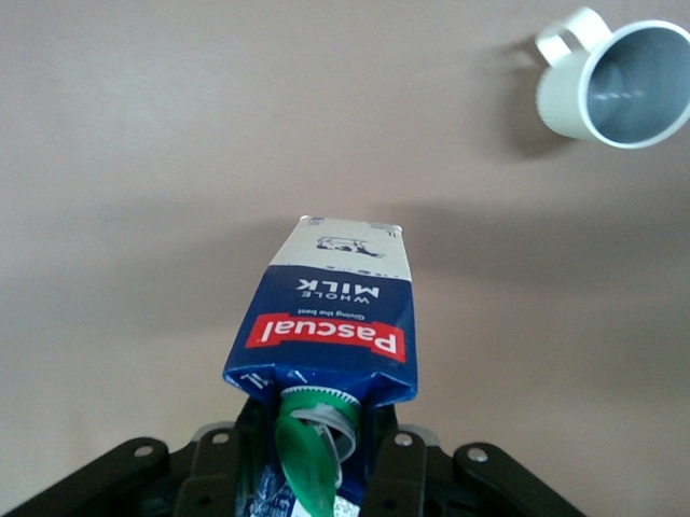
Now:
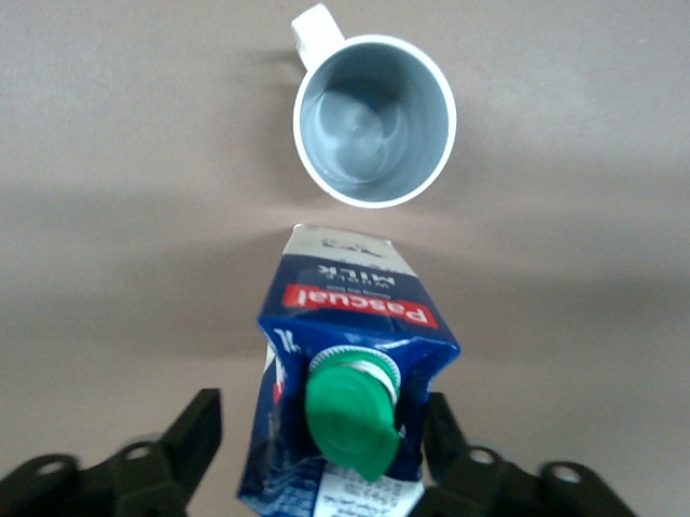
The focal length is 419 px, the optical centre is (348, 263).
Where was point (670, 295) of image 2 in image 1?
out of view
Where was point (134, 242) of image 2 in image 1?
[411, 207]
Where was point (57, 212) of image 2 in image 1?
[357, 194]
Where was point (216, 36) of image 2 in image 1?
[466, 42]
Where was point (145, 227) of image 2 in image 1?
[418, 195]
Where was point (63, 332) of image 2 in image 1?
hidden
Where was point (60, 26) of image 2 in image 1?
[358, 61]
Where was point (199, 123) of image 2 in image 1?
[457, 110]
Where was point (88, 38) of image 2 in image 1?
[376, 65]
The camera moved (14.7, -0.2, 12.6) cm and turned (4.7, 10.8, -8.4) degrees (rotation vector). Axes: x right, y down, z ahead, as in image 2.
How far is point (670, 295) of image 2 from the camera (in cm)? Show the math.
Same point in image 1: out of view, so can't triangulate
Estimated depth ≈ 34.8 cm
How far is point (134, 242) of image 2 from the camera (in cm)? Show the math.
Same point in image 1: (411, 207)
Lens distortion: small
Without the rotation = (411, 207) rotated by (-4.7, -10.8, 8.4) degrees = (336, 246)
Parallax in x = 336 - 134 = 202 px
Pixels from centre = 336 - 348 = -12 px
Depth = (focal length · move right - pixels from centre · move ahead) / parallax = (419 · 14.7 - (-12) · 12.6) / 202 = (6159.3 - (-151.2)) / 202 = 6310.5 / 202 = 31.2 cm
